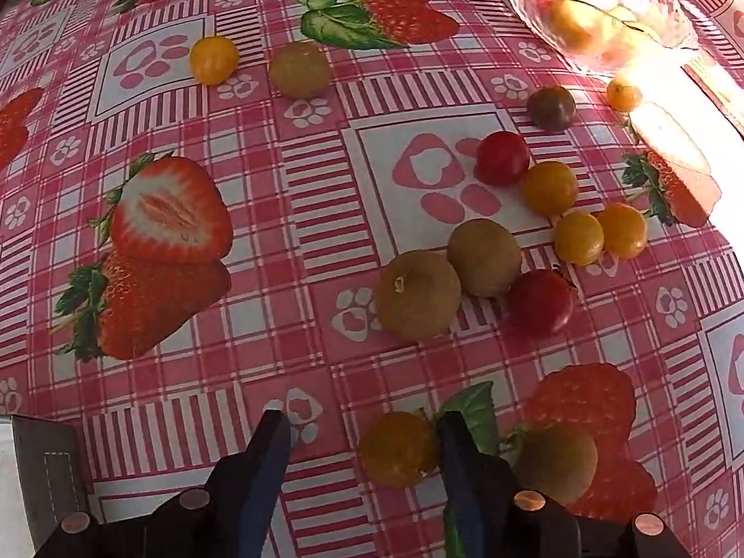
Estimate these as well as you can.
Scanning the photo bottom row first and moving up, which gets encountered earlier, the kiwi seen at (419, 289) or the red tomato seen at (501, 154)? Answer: The kiwi
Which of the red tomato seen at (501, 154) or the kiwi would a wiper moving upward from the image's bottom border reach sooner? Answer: The kiwi
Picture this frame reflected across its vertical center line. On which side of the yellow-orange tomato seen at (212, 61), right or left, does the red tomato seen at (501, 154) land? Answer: Left
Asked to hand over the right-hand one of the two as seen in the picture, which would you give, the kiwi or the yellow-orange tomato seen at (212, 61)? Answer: The kiwi
